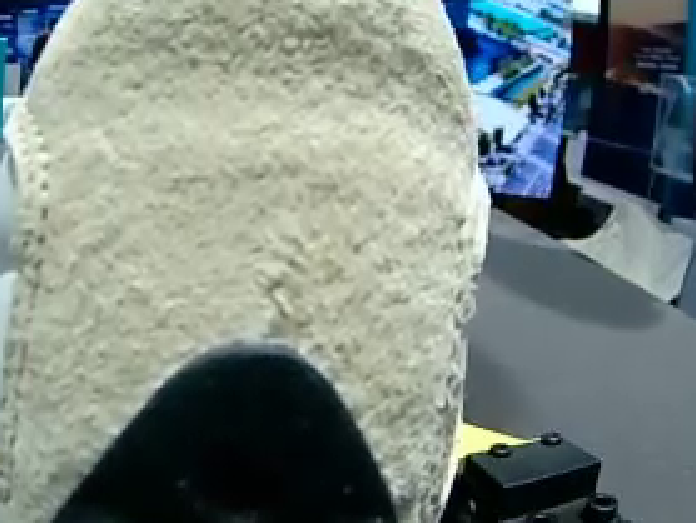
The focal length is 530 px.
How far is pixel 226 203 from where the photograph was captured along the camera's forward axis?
5.8 centimetres

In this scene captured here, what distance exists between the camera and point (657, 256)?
1.88 meters

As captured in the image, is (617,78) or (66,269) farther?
(617,78)

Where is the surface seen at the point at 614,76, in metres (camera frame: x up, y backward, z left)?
(1.690, -4.486, -2.692)

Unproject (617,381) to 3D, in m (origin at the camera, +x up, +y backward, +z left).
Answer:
(-0.057, -0.224, -0.130)

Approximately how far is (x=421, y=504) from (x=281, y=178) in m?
0.05

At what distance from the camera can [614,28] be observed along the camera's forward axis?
441.7cm

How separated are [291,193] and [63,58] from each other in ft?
0.11

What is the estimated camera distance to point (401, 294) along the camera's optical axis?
6.4 centimetres

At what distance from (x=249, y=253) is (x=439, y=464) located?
0.04 metres

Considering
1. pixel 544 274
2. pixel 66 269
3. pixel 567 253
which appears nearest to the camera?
pixel 66 269

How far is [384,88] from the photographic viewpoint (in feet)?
0.22

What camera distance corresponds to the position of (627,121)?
4.38 m

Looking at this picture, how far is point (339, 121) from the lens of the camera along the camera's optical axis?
63mm

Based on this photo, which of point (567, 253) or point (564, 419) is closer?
point (564, 419)

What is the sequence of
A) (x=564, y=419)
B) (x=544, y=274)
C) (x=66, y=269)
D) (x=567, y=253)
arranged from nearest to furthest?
1. (x=66, y=269)
2. (x=564, y=419)
3. (x=544, y=274)
4. (x=567, y=253)

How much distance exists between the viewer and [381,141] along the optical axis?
0.07 m

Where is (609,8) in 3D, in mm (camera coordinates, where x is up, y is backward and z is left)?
(2393, -4435, -2776)

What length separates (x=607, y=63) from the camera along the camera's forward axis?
14.937 feet

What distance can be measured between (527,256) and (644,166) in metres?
4.68

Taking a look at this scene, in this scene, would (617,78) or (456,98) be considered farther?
(617,78)
